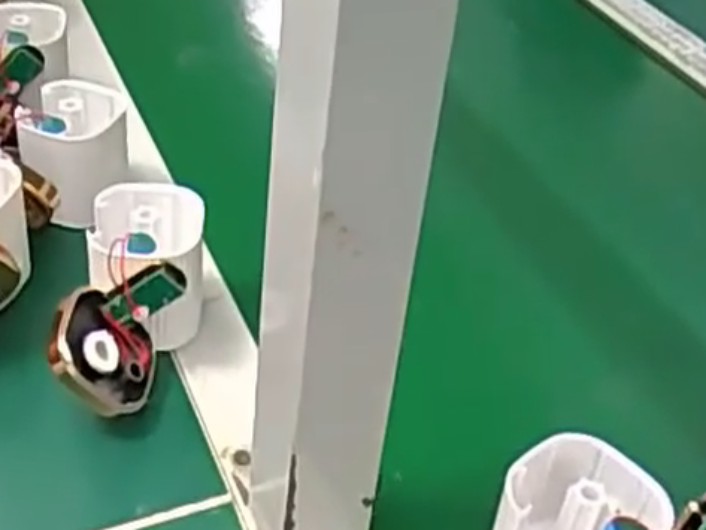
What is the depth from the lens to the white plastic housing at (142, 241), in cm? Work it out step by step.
Opposite edges: (160, 182), (160, 352)
Physical span across the view ≈ 8.3 cm
Span in the image = 352 - 182 = 170 px
Focal length ≈ 1060 px
Depth = focal length × physical span / span in the image = 1060 × 8.3 / 170 = 51.8 cm
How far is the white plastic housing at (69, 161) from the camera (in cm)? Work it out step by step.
Opposite edges: (74, 79), (74, 230)
Physical span across the view ≈ 8.5 cm
Span in the image = 230 - 79 = 151 px
Depth = focal length × physical span / span in the image = 1060 × 8.5 / 151 = 59.7 cm
